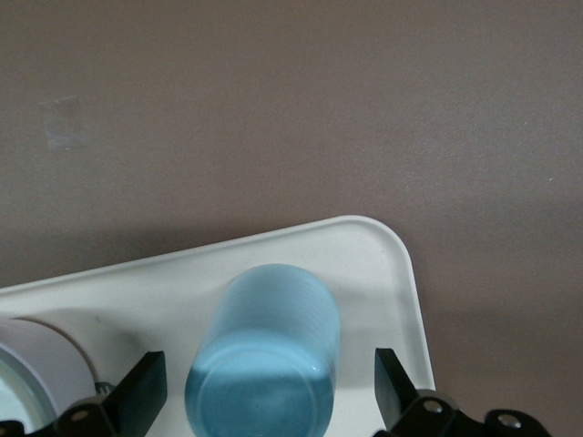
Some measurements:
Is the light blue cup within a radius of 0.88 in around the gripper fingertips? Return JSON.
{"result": false}
